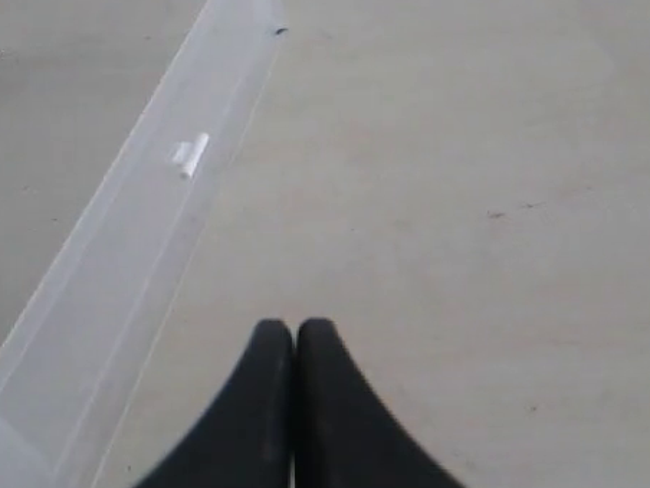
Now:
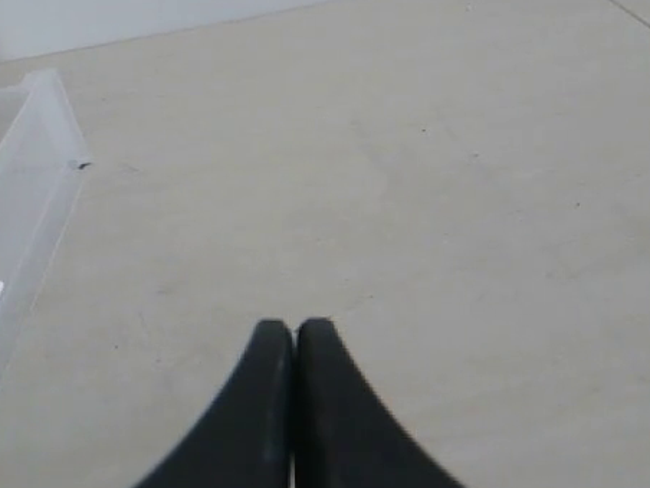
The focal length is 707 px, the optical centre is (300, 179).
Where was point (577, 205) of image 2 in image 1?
out of view
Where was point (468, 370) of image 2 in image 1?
out of view
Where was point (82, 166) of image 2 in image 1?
[279, 31]
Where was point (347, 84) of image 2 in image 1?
out of view
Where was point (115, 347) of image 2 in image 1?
[309, 210]
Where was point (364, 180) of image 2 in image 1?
[585, 62]
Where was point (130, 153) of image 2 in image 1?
[327, 21]
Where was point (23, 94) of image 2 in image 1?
out of view
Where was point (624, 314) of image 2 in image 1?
out of view
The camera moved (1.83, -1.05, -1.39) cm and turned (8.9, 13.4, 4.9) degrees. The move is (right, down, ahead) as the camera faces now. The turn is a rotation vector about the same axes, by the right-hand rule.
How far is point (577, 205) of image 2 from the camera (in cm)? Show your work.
Match in image 1: out of view, so can't triangulate
Depth ≈ 40.1 cm
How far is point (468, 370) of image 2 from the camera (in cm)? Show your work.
Match in image 1: out of view, so can't triangulate
Depth ≈ 31.4 cm
